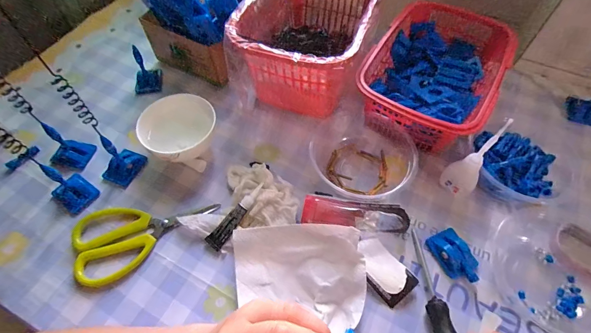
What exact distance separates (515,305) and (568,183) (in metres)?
0.173

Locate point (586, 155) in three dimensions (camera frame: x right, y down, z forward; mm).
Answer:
(366, -14, 394)

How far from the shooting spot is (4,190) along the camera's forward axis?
0.357m

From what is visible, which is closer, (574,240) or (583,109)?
(574,240)

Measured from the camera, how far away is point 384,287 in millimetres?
304

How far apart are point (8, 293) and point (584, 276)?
561 mm

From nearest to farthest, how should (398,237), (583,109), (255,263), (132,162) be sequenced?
(255,263), (398,237), (132,162), (583,109)

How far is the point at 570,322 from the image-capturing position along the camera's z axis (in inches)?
11.27

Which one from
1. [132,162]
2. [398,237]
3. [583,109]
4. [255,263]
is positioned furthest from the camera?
[583,109]

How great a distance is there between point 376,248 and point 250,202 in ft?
0.461

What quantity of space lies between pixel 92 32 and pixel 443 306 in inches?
24.86

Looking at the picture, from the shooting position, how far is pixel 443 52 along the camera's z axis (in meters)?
0.432

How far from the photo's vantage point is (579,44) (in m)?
0.427

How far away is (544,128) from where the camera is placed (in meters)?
0.419

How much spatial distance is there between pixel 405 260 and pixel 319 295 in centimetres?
9.9

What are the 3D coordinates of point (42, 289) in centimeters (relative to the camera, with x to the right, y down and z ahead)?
(-24.6, 12.0, 30.5)

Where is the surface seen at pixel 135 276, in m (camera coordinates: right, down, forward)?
(-0.161, 0.111, 0.316)

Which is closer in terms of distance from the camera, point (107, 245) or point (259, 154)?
point (107, 245)

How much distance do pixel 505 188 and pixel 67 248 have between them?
0.478 meters

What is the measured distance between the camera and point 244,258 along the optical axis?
0.304m

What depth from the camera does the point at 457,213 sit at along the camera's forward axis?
35.4 cm

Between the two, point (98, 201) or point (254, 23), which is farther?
point (254, 23)

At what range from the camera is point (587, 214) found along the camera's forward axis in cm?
34.8
